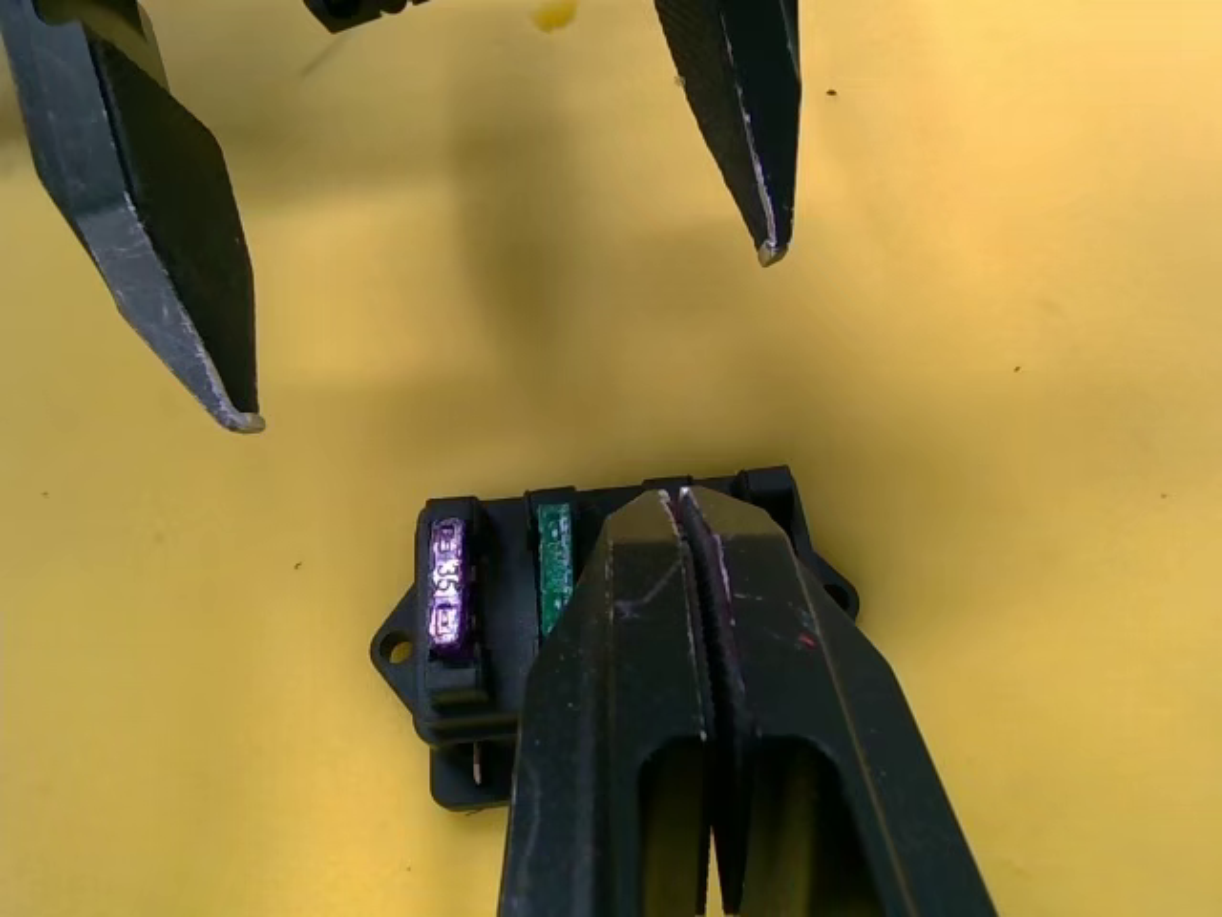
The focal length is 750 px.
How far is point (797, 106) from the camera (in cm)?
9.8
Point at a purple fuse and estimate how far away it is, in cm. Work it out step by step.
Location: (447, 539)
Endpoints: (449, 520), (449, 658)
Size in pixels = 658 - 520 = 138 px
Actual size ≈ 2.2 cm
Depth = focal length × actual size / size in pixels = 750 × 2.2 / 138 = 12.0 cm
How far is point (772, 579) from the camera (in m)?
0.07
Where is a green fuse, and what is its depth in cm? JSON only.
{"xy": [554, 516], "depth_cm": 12.1}
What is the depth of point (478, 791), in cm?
11.6
